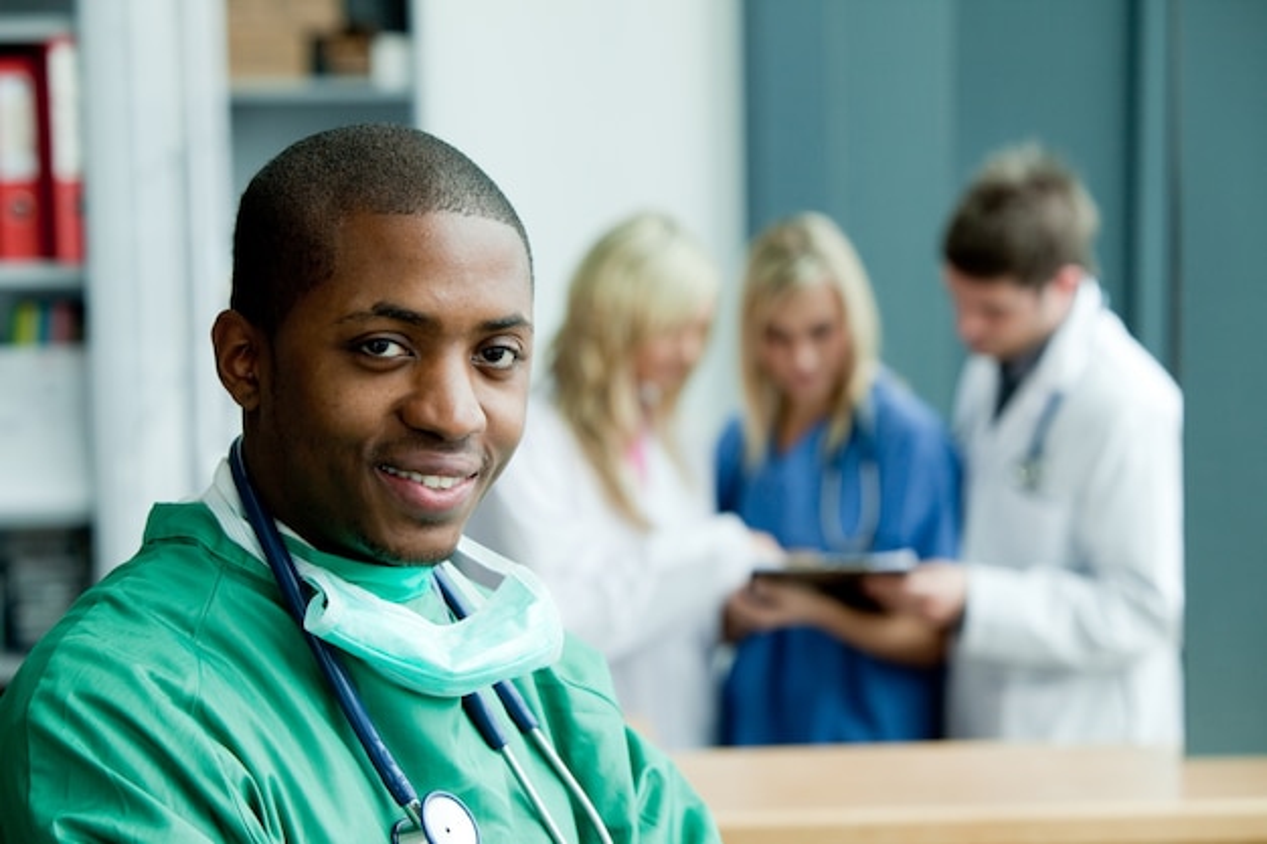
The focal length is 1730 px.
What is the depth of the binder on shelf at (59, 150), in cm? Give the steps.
Endpoints: (58, 37), (65, 262)
Real span ~ 38.0 cm
Span in the image = sqrt((65 - 58)**2 + (262 - 37)**2) = 225 px
Distance = focal length * real span / span in the image = 1730 * 38.0 / 225 = 292.2 cm
